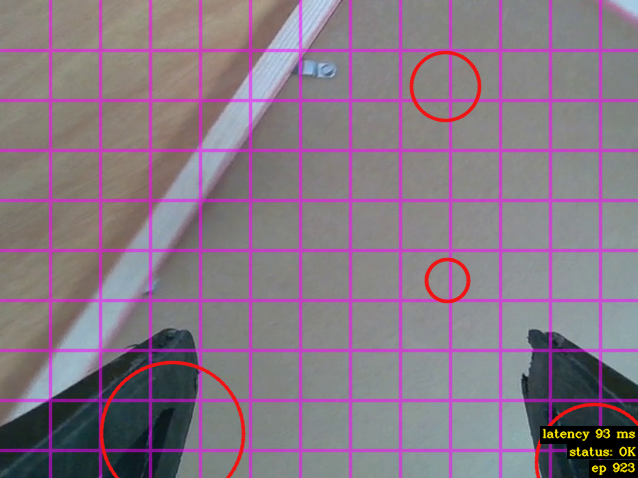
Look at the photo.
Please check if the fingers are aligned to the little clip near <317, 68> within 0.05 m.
yes
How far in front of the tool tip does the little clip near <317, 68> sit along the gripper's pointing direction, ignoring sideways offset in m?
about 0.167 m
